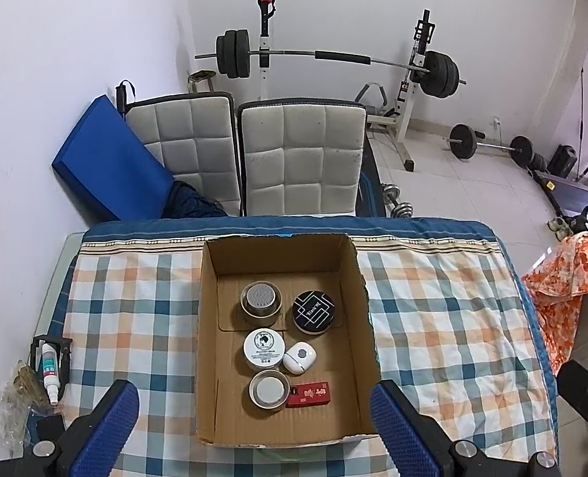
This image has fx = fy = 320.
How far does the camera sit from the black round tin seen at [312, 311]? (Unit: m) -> 0.551 meters
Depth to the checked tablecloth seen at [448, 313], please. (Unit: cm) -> 60.3 centimeters
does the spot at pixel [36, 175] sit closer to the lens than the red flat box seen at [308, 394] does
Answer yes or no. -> no
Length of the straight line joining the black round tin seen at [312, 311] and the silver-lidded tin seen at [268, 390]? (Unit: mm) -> 161 millimeters
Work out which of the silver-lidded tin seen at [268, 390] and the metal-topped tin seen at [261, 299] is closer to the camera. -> the silver-lidded tin
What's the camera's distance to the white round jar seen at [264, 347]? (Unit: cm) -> 49.4 centimeters
